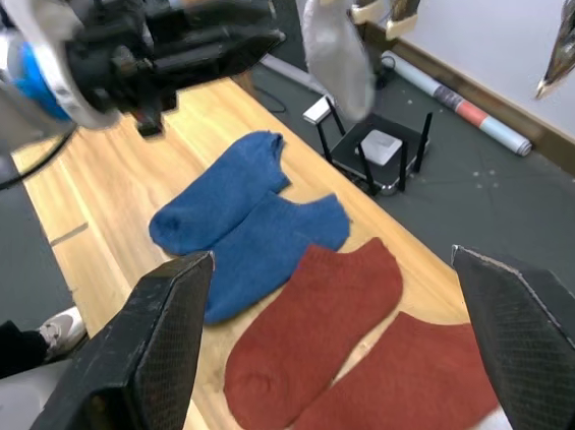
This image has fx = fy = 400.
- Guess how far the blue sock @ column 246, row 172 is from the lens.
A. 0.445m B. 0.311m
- A
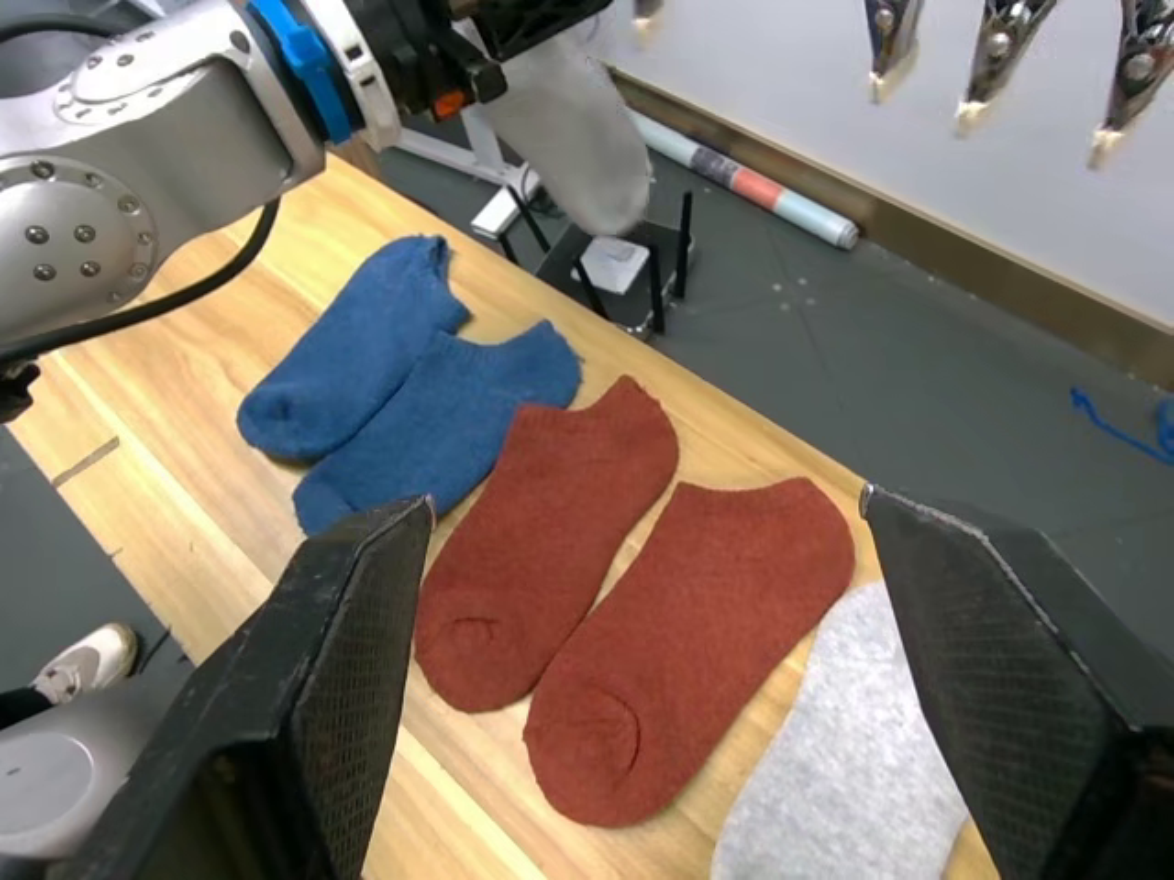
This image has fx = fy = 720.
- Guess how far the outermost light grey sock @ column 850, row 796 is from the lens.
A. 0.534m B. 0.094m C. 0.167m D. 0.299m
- D
